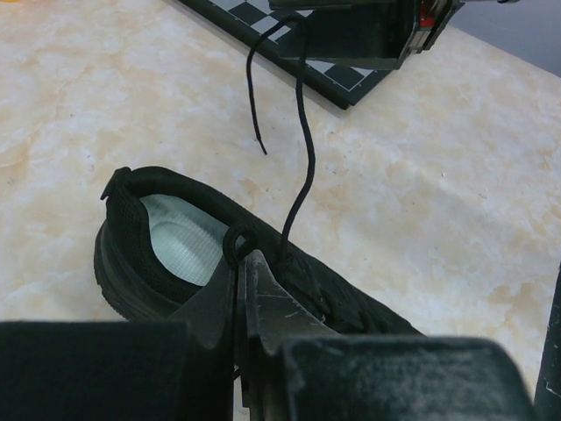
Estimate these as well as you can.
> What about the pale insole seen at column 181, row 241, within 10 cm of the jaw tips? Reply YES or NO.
YES.
